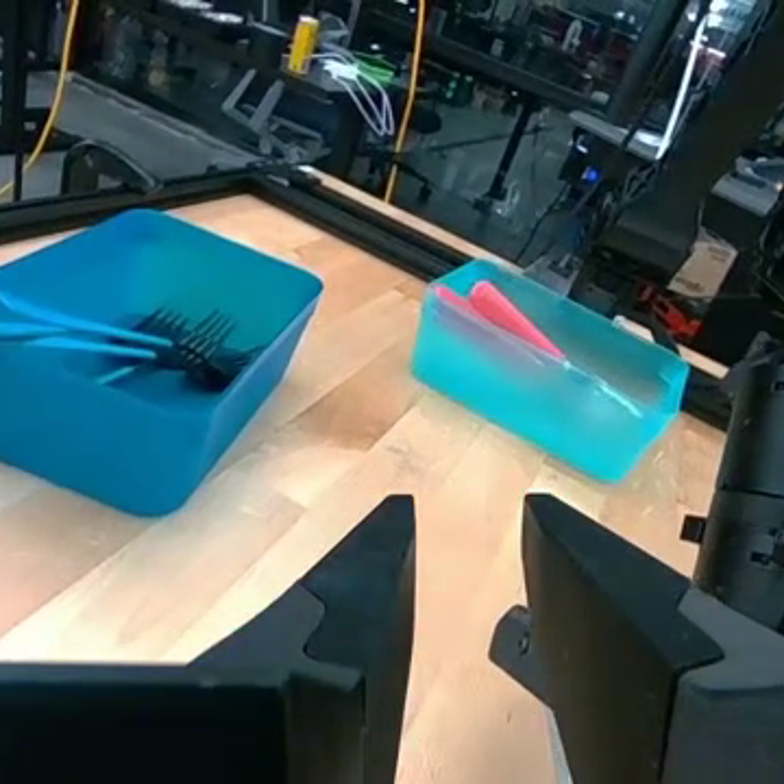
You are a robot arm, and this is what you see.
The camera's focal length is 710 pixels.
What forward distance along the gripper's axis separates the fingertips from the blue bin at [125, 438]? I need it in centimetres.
Roughly 16.8 cm

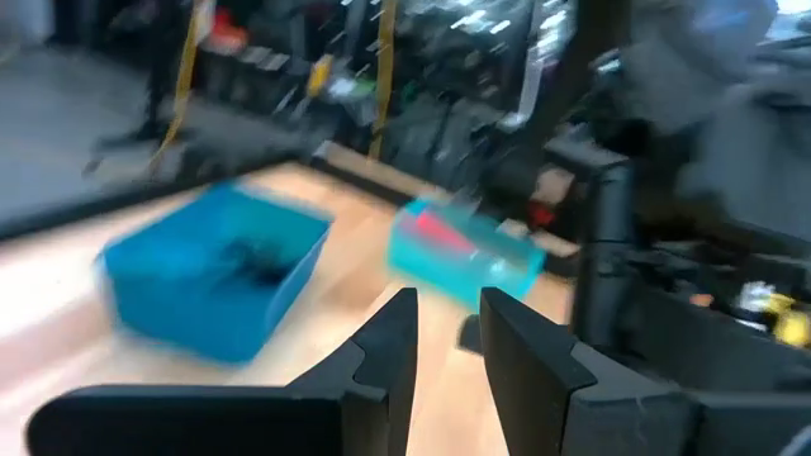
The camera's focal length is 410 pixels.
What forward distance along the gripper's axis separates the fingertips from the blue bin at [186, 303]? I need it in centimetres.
Roughly 15.3 cm

